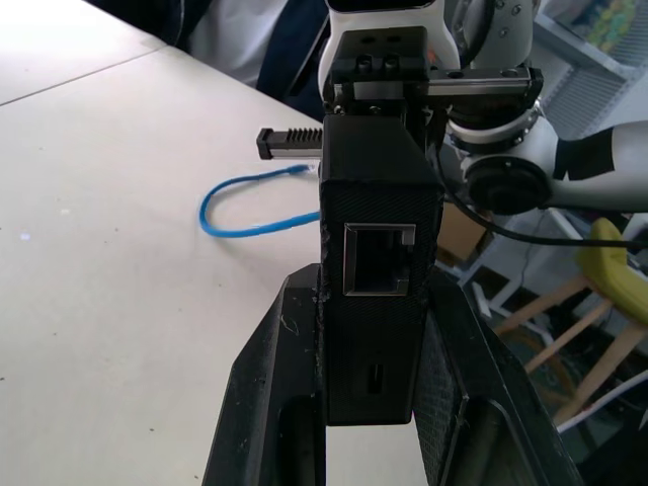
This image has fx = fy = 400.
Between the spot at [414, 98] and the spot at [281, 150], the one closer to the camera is the spot at [414, 98].
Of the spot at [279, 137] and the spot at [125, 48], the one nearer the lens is the spot at [279, 137].
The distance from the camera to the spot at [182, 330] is 24.3 centimetres.
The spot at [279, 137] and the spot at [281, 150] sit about 0.6 centimetres from each other.
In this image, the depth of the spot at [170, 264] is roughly 27.8 centimetres.
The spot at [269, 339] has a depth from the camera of 7.1 centimetres.
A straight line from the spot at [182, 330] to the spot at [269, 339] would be 19.1 centimetres long.
